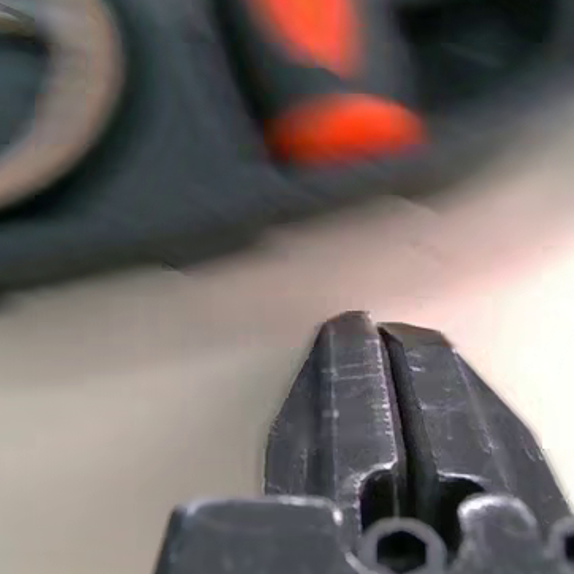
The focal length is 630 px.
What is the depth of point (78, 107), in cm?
11.4
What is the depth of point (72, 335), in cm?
10.5
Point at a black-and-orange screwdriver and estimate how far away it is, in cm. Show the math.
Location: (324, 61)
Edge pixels: (239, 65), (395, 23)
Size in pixels = √((395 - 239)² + (65 - 23)²) = 162 px
Real size ≈ 2.8 cm
Depth = focal length × real size / size in pixels = 630 × 2.8 / 162 = 10.9 cm
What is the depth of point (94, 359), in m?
0.10
